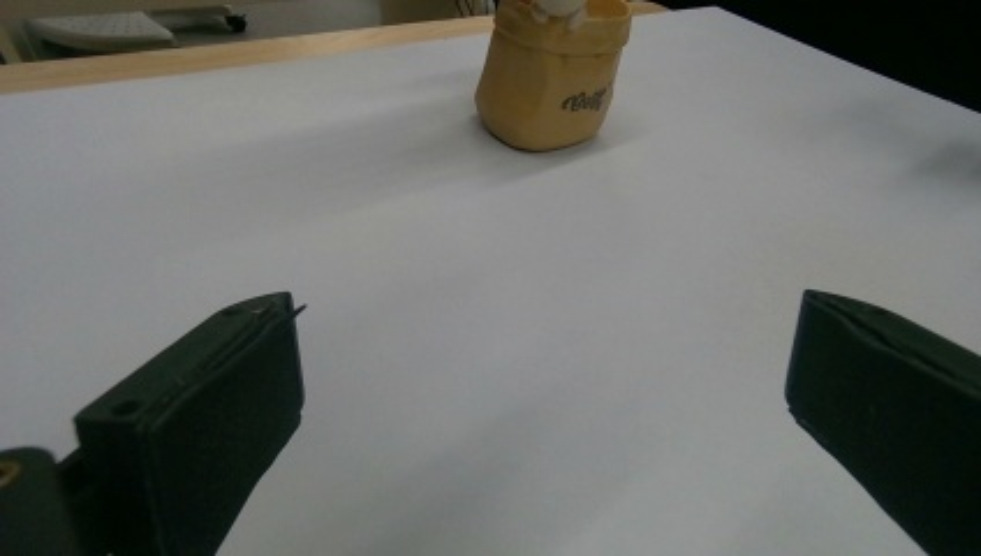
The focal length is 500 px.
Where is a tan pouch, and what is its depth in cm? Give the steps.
Location: (549, 66)
Edge pixels: (488, 53), (611, 85)
Size in the image = √((611 − 488)² + (85 − 53)²) = 127 px
Real size ≈ 7.4 cm
Distance from the camera = focal length × real size / size in the image = 500 × 7.4 / 127 = 29.1 cm
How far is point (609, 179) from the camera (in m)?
0.297
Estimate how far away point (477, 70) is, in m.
0.386
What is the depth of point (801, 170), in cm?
33.6
